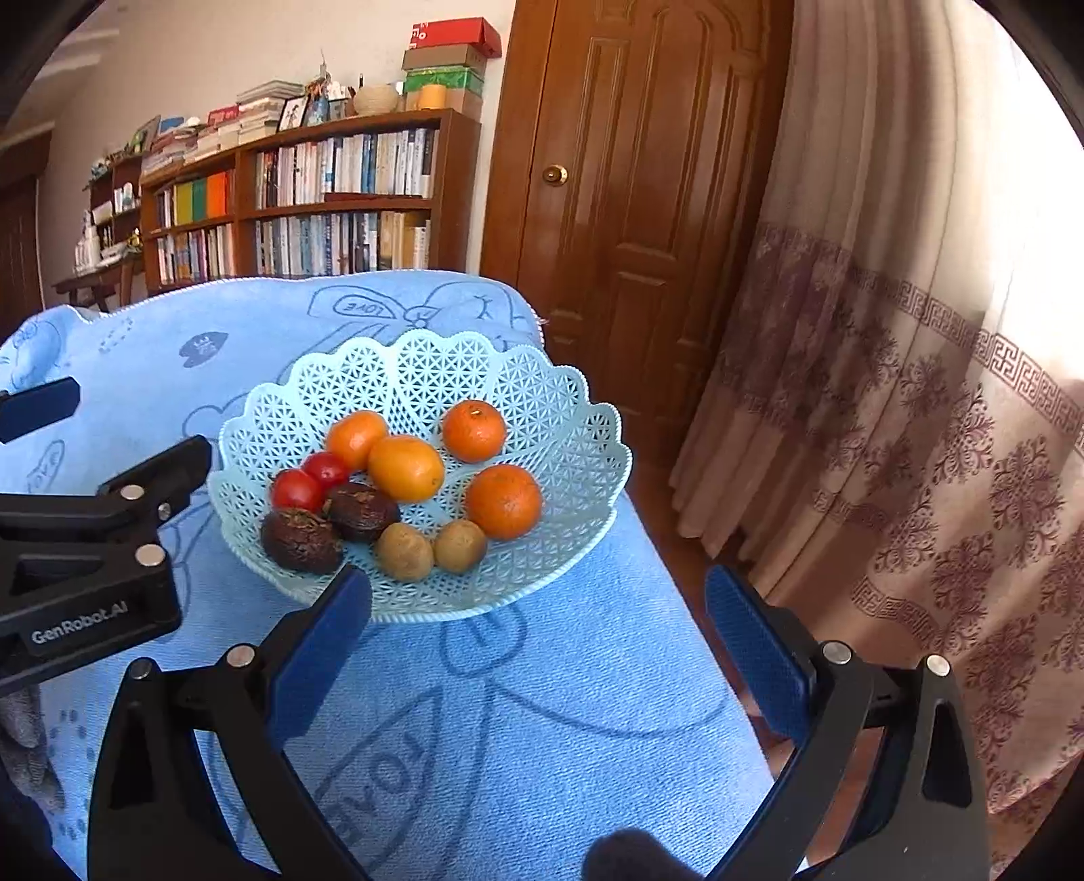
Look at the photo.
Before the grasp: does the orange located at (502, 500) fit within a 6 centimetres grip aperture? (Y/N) Y
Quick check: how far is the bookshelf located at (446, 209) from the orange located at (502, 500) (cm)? Estimated: 107 centimetres.
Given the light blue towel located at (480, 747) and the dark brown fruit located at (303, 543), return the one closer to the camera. Going with the light blue towel.
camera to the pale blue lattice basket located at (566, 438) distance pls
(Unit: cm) About 24 centimetres from the camera.
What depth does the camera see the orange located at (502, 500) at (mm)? Looks like 196 millimetres.
